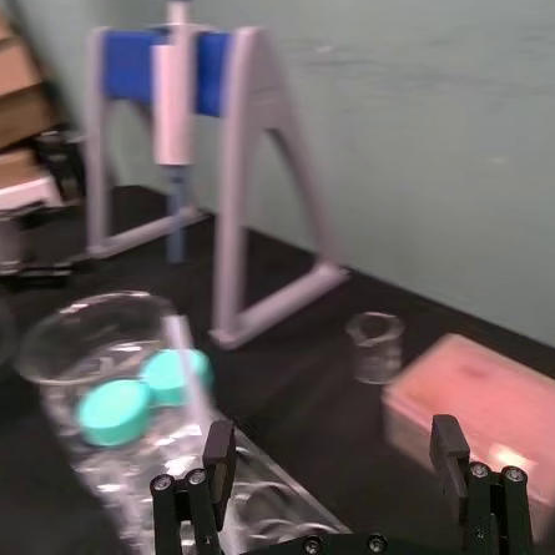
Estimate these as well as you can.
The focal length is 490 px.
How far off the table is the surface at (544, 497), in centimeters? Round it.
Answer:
5
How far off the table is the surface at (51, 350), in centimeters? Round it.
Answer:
10
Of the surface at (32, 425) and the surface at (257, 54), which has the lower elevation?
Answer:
surface at (32, 425)
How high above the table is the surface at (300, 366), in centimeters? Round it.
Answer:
0
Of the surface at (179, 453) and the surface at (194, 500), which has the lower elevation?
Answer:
surface at (179, 453)
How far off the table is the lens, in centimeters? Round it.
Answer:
31
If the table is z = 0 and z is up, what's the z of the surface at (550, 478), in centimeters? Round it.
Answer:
5
